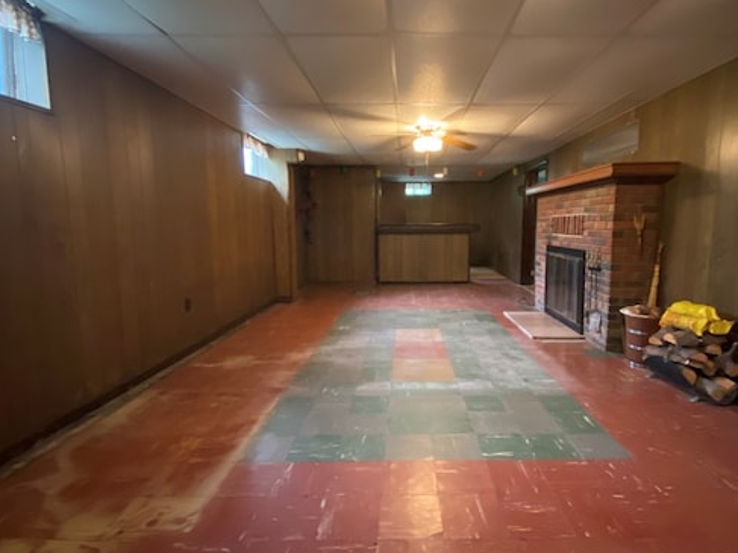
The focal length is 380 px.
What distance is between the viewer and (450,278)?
24.0ft

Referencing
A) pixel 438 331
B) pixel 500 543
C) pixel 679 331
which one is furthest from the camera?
pixel 438 331

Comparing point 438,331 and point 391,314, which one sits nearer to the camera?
point 438,331

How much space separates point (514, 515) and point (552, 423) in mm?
821

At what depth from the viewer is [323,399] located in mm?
2588

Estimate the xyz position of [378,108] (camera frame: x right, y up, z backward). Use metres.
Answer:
(0.11, 1.54, -3.46)

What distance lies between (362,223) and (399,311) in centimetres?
275

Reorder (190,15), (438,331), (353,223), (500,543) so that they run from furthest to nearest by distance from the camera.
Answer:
(353,223) > (438,331) > (190,15) > (500,543)

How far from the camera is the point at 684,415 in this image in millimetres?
2160

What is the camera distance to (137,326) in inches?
116

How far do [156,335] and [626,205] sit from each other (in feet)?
13.2

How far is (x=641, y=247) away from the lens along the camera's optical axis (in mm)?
3125

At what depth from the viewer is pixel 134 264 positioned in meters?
2.91

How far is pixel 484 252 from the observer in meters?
10.4

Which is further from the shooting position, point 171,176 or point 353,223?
point 353,223

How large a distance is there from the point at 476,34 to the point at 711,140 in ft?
6.38

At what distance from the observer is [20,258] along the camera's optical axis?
6.87ft

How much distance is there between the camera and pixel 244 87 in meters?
3.07

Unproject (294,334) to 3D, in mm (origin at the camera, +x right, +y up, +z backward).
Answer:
(-762, -613, -4195)

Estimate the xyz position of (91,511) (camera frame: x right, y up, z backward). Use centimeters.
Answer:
(-111, -96, -169)

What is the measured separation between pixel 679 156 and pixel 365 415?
3132 mm

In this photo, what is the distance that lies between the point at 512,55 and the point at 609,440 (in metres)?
2.34

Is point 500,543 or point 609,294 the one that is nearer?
point 500,543
